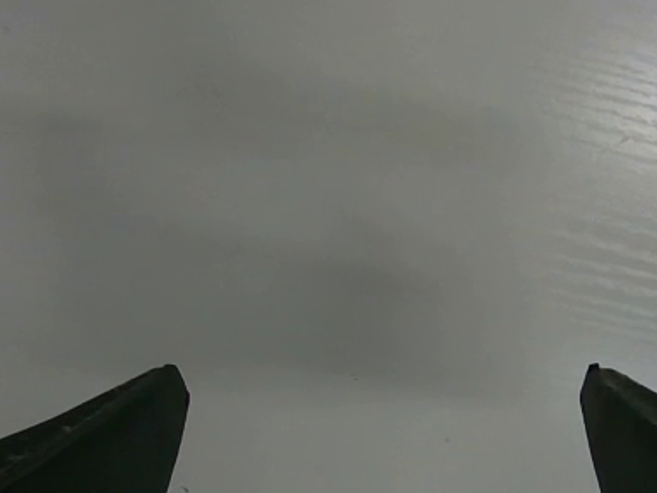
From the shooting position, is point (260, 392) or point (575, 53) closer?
point (575, 53)

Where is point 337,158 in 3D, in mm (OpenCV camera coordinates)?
(4, -28, 219)

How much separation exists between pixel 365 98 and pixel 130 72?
0.08 metres

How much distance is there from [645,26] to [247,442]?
195 millimetres

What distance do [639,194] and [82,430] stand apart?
0.17 meters

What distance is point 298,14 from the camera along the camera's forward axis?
8.30 inches

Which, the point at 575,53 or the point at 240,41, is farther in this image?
the point at 240,41

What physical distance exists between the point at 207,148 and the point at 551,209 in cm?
11.3

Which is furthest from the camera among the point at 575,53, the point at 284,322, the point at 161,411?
the point at 284,322

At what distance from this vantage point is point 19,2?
8.98 inches

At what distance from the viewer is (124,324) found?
0.25 metres

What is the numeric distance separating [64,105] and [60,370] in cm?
9.7

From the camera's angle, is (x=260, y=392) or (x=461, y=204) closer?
(x=461, y=204)

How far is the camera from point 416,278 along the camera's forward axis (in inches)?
8.79

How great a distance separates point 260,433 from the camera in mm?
250

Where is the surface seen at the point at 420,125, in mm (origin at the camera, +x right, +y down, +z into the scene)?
(29, -37, 211)

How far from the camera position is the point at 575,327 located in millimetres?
216

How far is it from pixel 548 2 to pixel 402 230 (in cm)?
8.1

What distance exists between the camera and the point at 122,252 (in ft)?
0.80

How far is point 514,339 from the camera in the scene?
22.2 centimetres

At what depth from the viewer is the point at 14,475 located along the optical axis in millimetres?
90

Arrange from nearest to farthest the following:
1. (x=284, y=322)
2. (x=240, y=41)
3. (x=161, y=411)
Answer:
(x=161, y=411), (x=240, y=41), (x=284, y=322)

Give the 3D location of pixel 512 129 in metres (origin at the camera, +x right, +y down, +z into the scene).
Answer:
(0.057, -0.036, 0.205)
